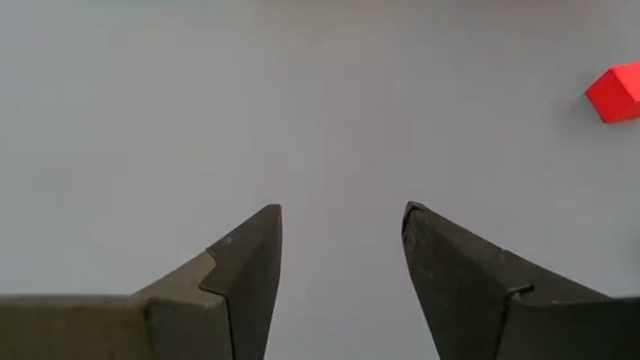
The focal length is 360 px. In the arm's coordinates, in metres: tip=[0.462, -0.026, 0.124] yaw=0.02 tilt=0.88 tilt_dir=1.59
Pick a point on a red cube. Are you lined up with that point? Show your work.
Red cube: pixel (628, 90)
Spot straight below the gripper: (328, 299)
Error right in the picture ≈ 0.204 m
Error up in the picture ≈ 0.124 m
Picture right, in the arm's axes = (cos(yaw), sin(yaw)) = (cos(0.02), sin(0.02)) = (1.000, 0.020)
Picture up, in the arm's axes = (-sin(yaw), cos(yaw)) = (-0.020, 1.000)
Move = error right × picture right + error up × picture up = 0.204 × (1.000, 0.020) + 0.124 × (-0.020, 1.000) = (0.202, 0.128) m
Goal = tip + move = (0.462, -0.026) + (0.202, 0.128) = (0.664, 0.102) m
Length of the move = √(0.202² + 0.128²) = 0.239 m
Lined up (within 0.02 m)? 0.239 ≥ 0.02, so no
